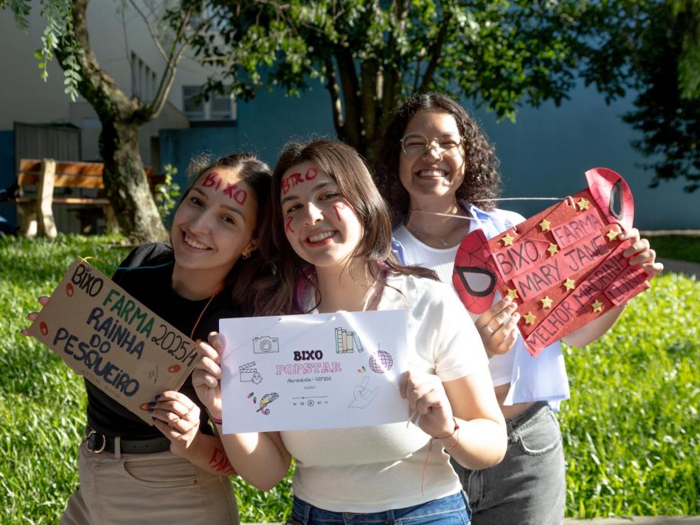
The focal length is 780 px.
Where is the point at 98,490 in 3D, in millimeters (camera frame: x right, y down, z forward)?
(-686, 621, 2120)

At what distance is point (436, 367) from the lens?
5.98ft

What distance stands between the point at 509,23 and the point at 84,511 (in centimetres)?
905

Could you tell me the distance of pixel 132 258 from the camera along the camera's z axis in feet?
7.58

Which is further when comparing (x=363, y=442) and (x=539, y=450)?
(x=539, y=450)

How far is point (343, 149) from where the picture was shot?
6.58 feet

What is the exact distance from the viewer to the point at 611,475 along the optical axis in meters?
3.60

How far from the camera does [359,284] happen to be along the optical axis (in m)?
1.95

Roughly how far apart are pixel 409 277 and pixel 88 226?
10538mm

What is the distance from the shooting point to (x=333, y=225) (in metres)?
1.90

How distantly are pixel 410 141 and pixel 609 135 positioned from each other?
14.6m

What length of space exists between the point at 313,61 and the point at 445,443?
704cm

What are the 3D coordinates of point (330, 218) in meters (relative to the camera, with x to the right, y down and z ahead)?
(-0.05, -0.11, 1.89)

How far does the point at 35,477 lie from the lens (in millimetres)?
3348

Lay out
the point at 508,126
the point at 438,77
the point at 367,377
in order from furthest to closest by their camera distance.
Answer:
the point at 508,126 > the point at 438,77 > the point at 367,377

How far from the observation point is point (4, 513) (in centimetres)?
312

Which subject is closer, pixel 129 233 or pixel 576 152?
pixel 129 233

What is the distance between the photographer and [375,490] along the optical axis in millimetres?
1794

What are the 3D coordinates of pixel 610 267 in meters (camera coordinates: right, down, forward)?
(0.80, 0.02, 2.37)

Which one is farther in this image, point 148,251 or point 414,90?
point 414,90

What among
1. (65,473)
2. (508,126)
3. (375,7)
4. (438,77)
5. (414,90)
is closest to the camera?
(65,473)

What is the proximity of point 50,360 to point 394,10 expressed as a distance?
17.9 ft

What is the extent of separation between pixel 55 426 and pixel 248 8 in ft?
18.0
